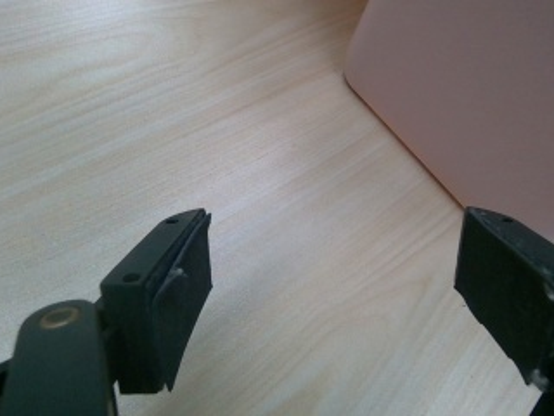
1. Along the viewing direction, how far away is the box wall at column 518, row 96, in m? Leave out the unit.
0.158
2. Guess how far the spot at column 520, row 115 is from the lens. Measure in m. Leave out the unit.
0.161
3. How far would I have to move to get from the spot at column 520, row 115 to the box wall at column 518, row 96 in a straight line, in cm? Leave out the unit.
0.9
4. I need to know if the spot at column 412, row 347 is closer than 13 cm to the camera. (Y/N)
N
